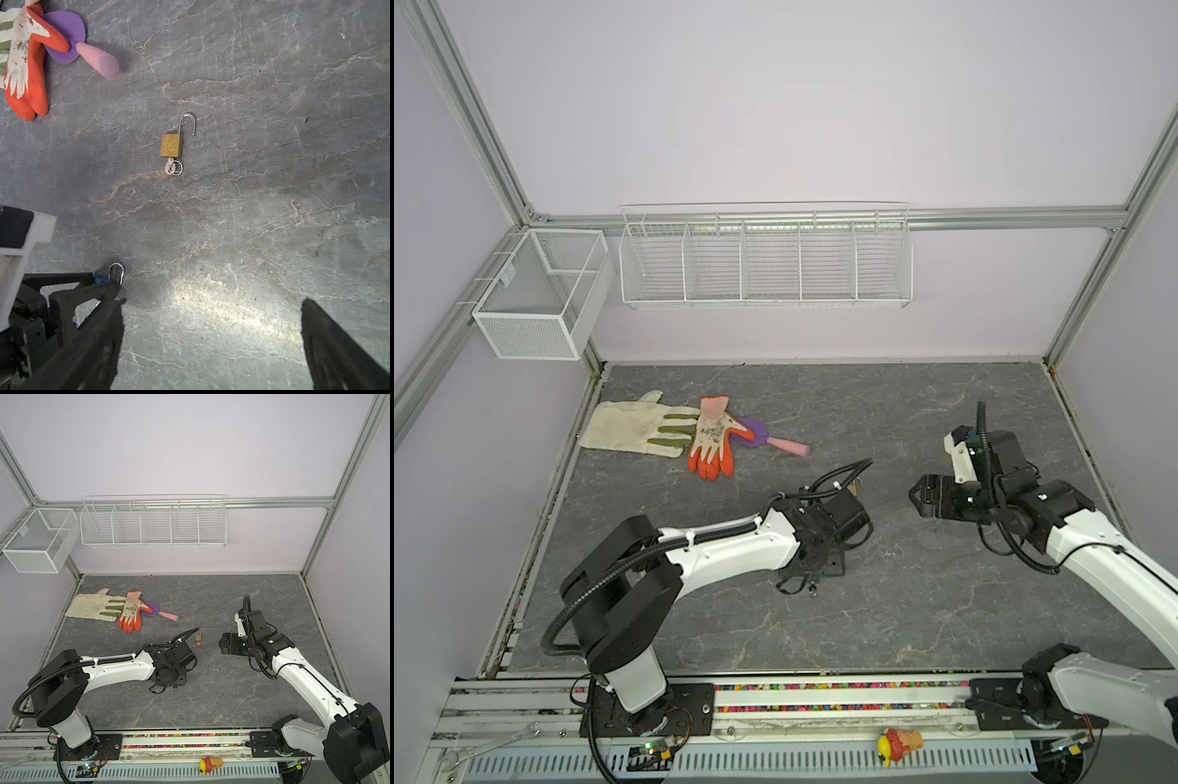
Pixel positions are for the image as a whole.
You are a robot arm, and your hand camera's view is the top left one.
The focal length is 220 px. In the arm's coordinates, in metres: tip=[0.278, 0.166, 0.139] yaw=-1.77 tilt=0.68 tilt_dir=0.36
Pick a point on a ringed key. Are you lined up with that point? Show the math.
Ringed key: pixel (173, 167)
Where the gripper would land if lowered straight down: (262, 256)
Gap right in the image ≈ -0.097 m
Gap up in the image ≈ 0.088 m
Image right, in the arm's axes = (cos(yaw), sin(yaw)) = (cos(-1.77), sin(-1.77)) = (-0.198, -0.980)
Image up, in the arm's axes = (-sin(yaw), cos(yaw)) = (0.980, -0.198)
Move = gap right × image right + gap up × image up = -0.097 × (-0.198, -0.980) + 0.088 × (0.980, -0.198) = (0.105, 0.078) m
Target = tip + move = (0.278, 0.166) + (0.105, 0.078) = (0.383, 0.244) m
Distance to move = √(0.105² + 0.078²) = 0.131 m
Lined up (within 0.02 m)? 0.131 ≥ 0.02, so no
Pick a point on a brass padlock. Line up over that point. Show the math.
Brass padlock: pixel (171, 145)
Where the gripper would land if lowered straight down: (262, 256)
Gap right in the image ≈ -0.097 m
Gap up in the image ≈ 0.111 m
Image right, in the arm's axes = (cos(yaw), sin(yaw)) = (cos(-1.77), sin(-1.77)) = (-0.198, -0.980)
Image up, in the arm's axes = (-sin(yaw), cos(yaw)) = (0.980, -0.198)
Move = gap right × image right + gap up × image up = -0.097 × (-0.198, -0.980) + 0.111 × (0.980, -0.198) = (0.128, 0.073) m
Target = tip + move = (0.278, 0.166) + (0.128, 0.073) = (0.406, 0.239) m
Distance to move = √(0.128² + 0.073²) = 0.147 m
Lined up to begin with (within 0.02 m)? 0.147 ≥ 0.02, so no
